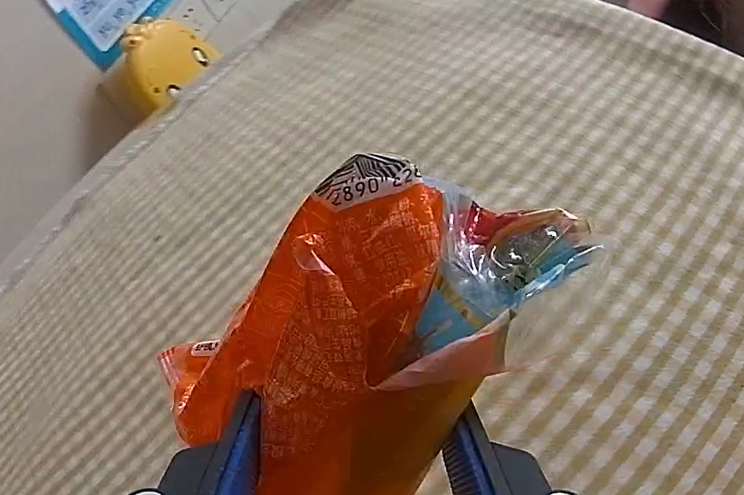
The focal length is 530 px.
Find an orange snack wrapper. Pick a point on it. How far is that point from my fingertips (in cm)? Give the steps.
Where the fingertips would meet: at (357, 423), depth ≈ 12.9 cm
Orange snack wrapper: at (363, 386), depth ≈ 10.3 cm
Forward = object depth − fingertip depth = 10.3 − 12.9 = -2.6 cm
Right of the fingertips ≈ 0.1 cm
Down from the fingertips ≈ -1.5 cm
Distance = √(forward² + right² + down²) = √((-2.6)² + 0.1² + (-1.5)²) = 3.0 cm
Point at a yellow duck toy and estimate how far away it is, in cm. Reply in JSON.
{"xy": [163, 55], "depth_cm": 69.5}
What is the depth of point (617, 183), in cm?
21.2
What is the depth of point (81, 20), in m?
0.630
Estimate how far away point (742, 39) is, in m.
0.306
